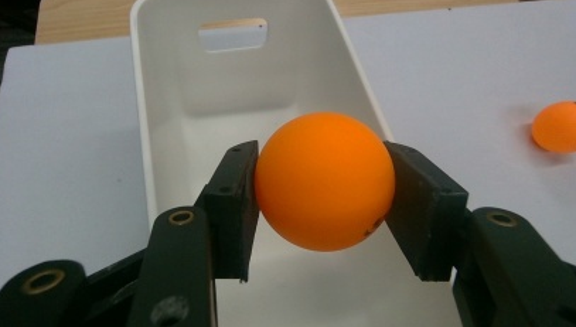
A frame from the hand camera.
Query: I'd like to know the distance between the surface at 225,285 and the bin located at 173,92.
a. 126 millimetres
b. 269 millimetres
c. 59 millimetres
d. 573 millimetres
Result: a. 126 millimetres
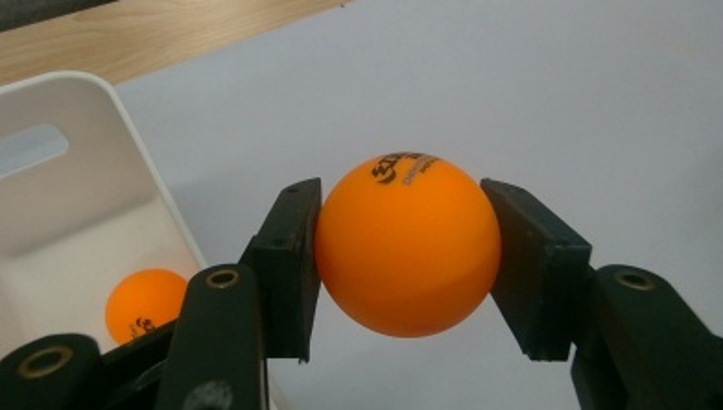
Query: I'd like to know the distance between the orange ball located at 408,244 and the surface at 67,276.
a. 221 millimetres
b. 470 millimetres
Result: a. 221 millimetres
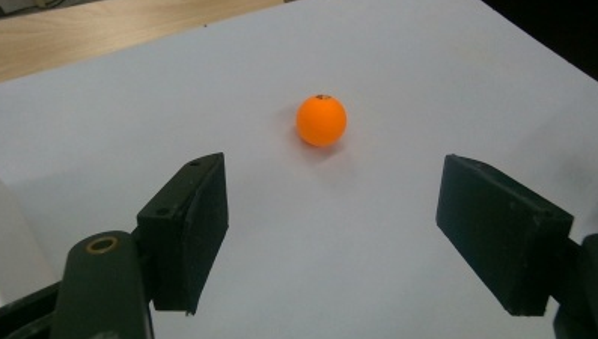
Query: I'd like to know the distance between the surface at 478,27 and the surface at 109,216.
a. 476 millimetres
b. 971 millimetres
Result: a. 476 millimetres
